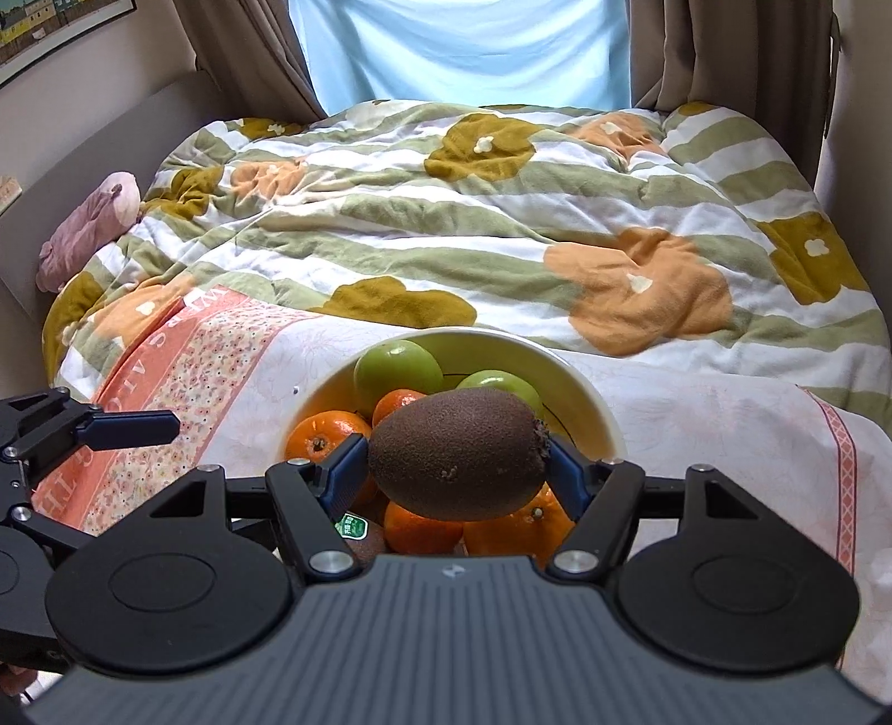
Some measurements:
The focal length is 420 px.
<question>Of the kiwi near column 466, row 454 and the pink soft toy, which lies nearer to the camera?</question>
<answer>kiwi</answer>
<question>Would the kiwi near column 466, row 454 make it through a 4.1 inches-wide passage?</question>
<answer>Yes.</answer>
